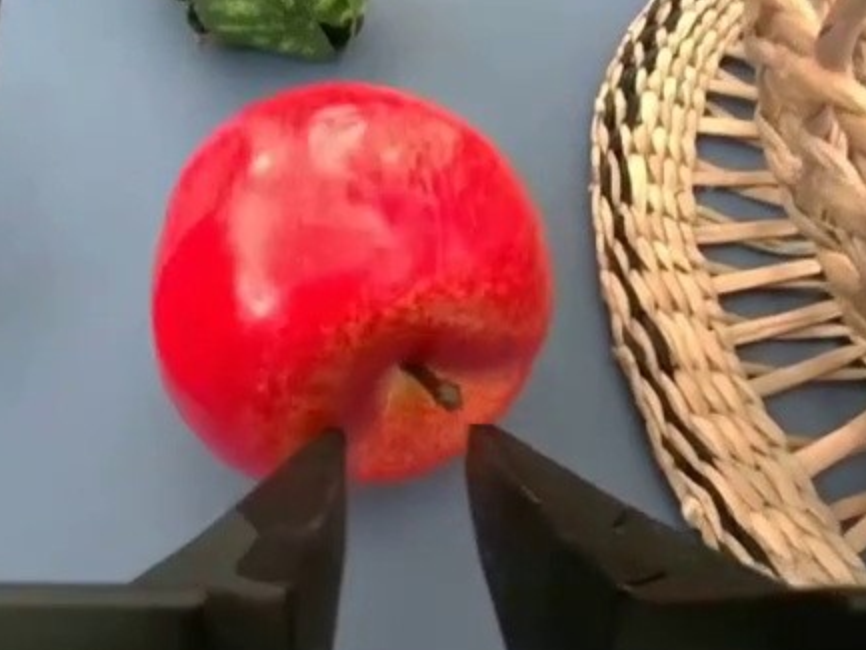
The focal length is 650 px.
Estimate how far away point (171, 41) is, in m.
0.225
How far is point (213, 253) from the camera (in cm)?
10.7
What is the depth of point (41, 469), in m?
0.160
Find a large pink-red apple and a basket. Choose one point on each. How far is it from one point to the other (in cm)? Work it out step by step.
Large pink-red apple: pixel (355, 269), depth: about 10.1 cm
Basket: pixel (787, 115), depth: about 12.9 cm
Gap in the image plane: about 9.4 cm
Depth gap = 12.9 - 10.1 = 2.8 cm
Total distance = sqrt(gap in the image plane^2 + depth gap^2) = sqrt(9.4^2 + 2.8^2) = 9.8 cm
